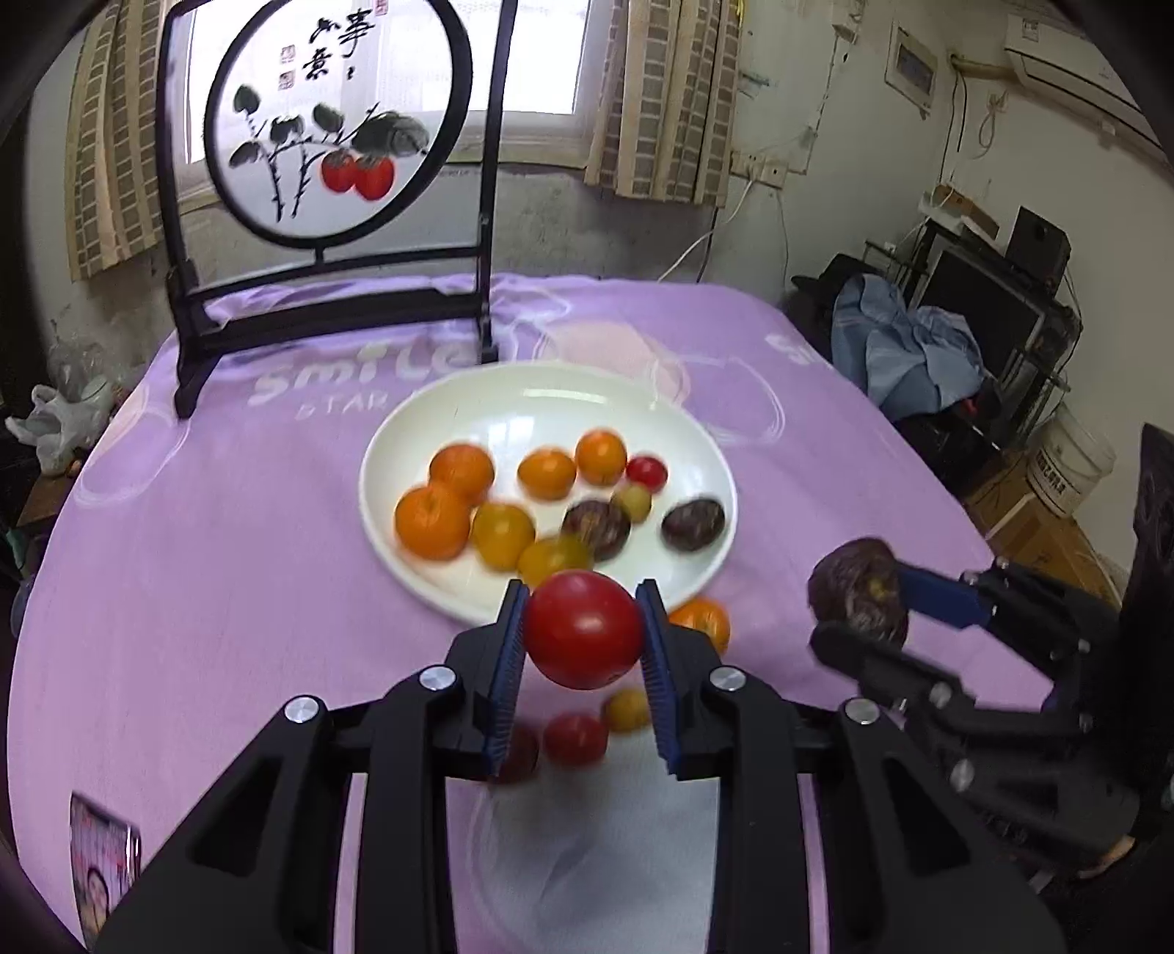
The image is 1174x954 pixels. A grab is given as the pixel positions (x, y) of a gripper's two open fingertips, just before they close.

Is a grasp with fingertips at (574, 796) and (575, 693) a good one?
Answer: Yes

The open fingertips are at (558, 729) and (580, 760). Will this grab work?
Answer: No

